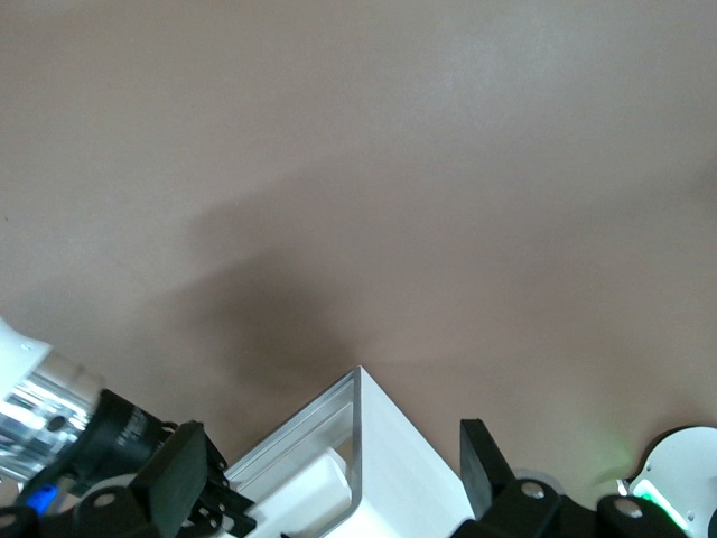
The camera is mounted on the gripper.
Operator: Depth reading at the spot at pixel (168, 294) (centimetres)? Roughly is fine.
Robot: I'd say 59 cm.
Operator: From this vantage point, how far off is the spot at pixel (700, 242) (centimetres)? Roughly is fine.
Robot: That's 57 cm.
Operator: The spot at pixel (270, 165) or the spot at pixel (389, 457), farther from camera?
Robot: The farther one is the spot at pixel (270, 165).
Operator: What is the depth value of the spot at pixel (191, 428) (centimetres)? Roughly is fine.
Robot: Depth: 14 cm.
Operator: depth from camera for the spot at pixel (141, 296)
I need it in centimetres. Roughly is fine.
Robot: Its depth is about 59 cm.
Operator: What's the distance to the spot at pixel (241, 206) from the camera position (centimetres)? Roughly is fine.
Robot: 56 cm.
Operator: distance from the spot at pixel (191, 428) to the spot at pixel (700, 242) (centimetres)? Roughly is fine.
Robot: Looks like 67 cm.
